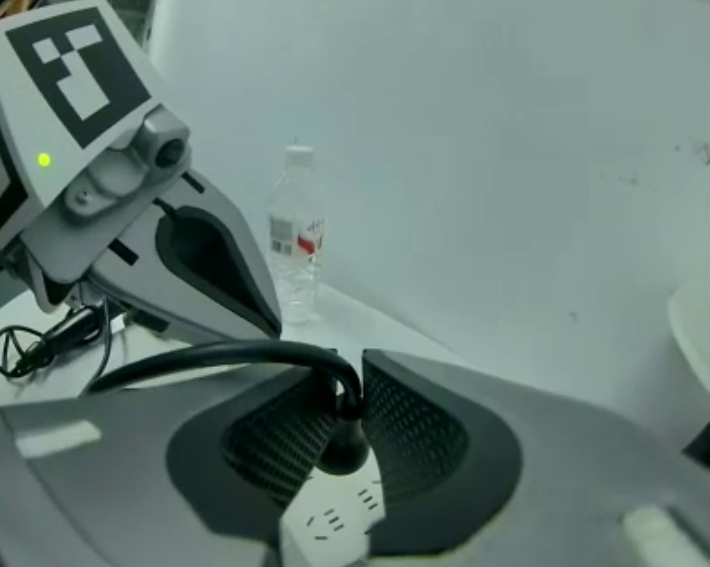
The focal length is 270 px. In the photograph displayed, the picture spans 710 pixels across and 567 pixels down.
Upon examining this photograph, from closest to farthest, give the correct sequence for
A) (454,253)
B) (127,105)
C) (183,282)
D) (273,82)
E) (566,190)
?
(127,105), (183,282), (566,190), (454,253), (273,82)

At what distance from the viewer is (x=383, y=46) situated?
27.0cm

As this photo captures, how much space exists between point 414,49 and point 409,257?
0.27 m

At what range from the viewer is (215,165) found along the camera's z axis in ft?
2.49

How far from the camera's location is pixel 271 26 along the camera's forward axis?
39.9 cm

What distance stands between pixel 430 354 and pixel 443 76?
341 millimetres

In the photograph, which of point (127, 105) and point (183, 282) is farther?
point (183, 282)

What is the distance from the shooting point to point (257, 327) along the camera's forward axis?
0.15 metres

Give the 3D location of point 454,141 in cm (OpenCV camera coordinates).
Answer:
(11.2, -15.4, 26.5)

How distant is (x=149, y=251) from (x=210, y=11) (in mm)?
1094

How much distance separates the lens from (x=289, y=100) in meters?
0.43

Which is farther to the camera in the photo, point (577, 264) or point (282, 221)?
point (282, 221)

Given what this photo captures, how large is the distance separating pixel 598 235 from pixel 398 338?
26.4 centimetres

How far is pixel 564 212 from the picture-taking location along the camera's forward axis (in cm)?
21.7

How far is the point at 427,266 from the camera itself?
346 mm

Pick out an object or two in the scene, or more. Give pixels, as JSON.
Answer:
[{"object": "cord", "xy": [215, 362]}, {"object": "black plug", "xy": [342, 450]}, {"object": "white power strip", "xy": [327, 529]}]

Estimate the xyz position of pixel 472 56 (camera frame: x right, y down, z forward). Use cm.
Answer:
(12.8, -23.3, 21.1)

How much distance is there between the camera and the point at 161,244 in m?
0.11
